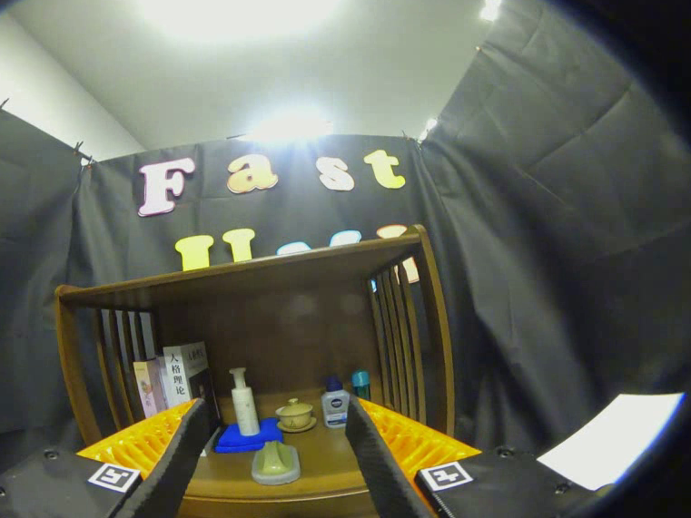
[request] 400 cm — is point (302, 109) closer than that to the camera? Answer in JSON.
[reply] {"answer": true}
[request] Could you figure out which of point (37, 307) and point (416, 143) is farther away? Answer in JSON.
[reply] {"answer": "point (416, 143)"}
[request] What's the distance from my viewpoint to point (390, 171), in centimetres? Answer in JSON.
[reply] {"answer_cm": 157}
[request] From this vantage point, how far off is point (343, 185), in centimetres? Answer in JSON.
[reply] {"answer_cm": 141}
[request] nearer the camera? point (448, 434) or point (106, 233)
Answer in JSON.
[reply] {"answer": "point (448, 434)"}
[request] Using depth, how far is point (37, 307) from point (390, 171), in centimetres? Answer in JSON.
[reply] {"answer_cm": 176}
